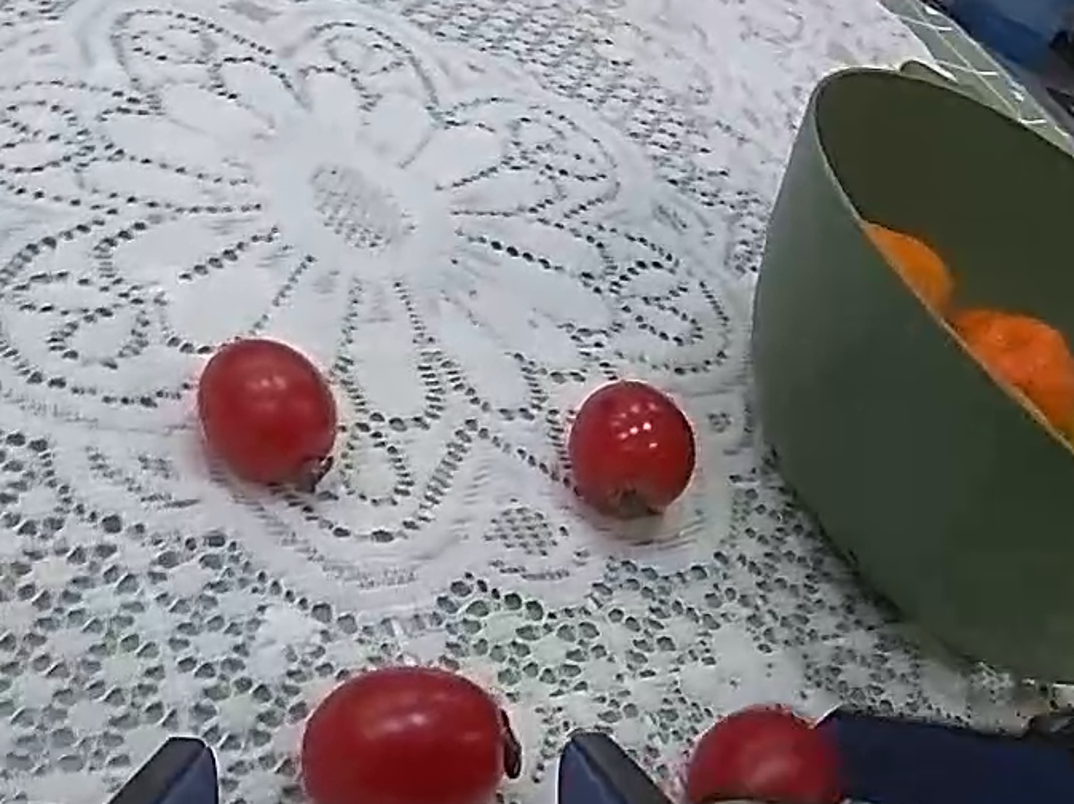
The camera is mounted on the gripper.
(1) How wide is the red cherry tomato located at <264, 398>, so I know how far to open the claw (centimeters)?
Solution: About 3 cm
(2) How about the small red fruit located at <626, 441>, does it exceed 1.9 cm across? Reply YES or NO.
Solution: YES
(3) What is the Euclidean distance between the small red fruit located at <626, 441> and the green bowl located at <937, 484> (centimeters)?
Solution: About 7 cm
